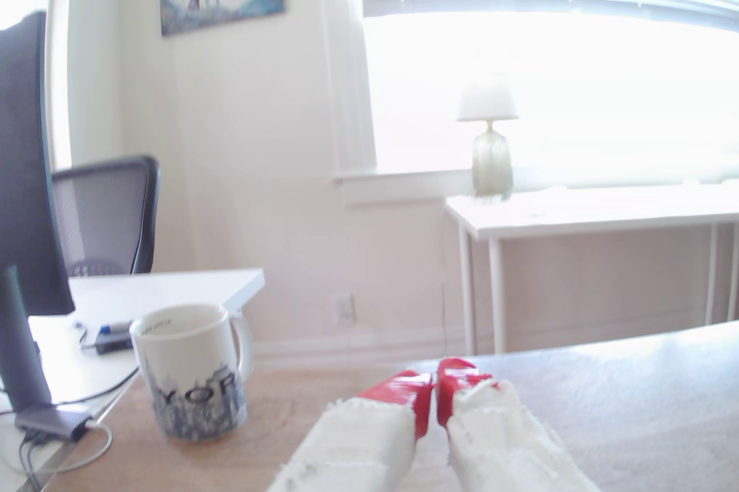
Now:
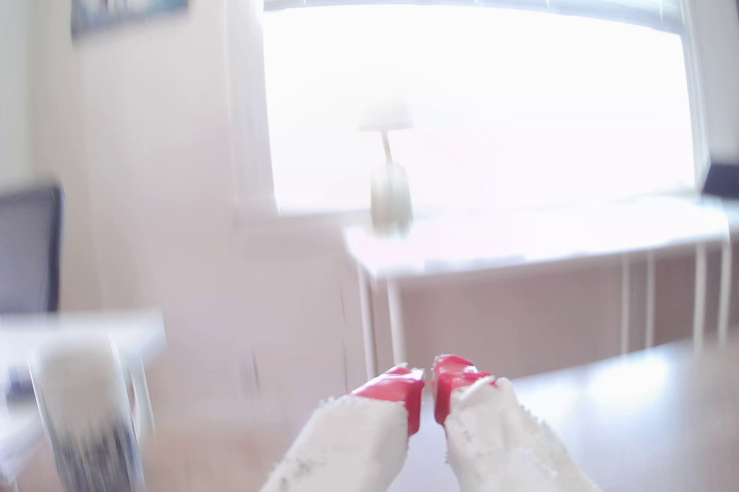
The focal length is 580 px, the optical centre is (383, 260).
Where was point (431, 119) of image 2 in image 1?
[533, 94]
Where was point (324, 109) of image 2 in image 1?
[427, 84]
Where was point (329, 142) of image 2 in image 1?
[433, 115]
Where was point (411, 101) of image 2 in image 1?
[512, 76]
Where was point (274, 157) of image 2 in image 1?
[378, 130]
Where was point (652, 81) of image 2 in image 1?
out of view
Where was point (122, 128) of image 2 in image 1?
[220, 103]
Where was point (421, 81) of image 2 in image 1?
[521, 56]
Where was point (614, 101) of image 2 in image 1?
[706, 80]
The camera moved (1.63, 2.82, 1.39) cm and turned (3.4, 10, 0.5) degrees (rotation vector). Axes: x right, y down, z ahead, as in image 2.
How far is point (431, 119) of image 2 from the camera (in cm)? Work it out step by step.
In image 1: (533, 94)
Lens distortion: too large to triangulate
Depth ≈ 236.1 cm
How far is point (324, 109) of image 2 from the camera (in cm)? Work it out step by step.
In image 1: (427, 84)
Lens distortion: too large to triangulate
Depth ≈ 229.6 cm
